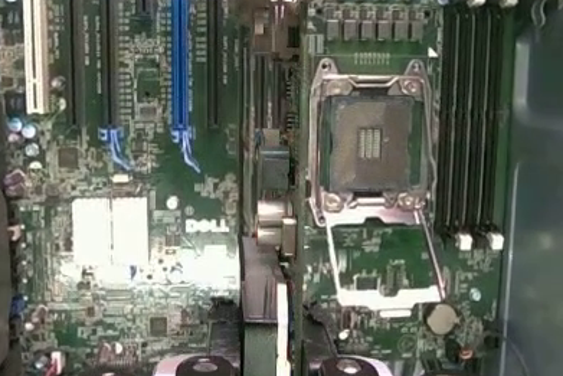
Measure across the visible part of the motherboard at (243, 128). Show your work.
Physical size ≈ 30.0 cm
Edges: (7, 136), (504, 121)
Size in the image = √((504 − 7)² + (136 − 121)²) = 497 px
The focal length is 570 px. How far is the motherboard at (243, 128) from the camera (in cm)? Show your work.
Distance = focal length × physical size / size in the image = 570 × 30.0 / 497 = 34.4 cm
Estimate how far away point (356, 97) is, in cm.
34.4
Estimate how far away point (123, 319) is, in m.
0.35
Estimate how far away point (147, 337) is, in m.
0.35
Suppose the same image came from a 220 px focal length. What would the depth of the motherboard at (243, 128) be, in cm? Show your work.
Distance = focal length × physical size / size in the image = 220 × 30.0 / 497 = 13.3 cm
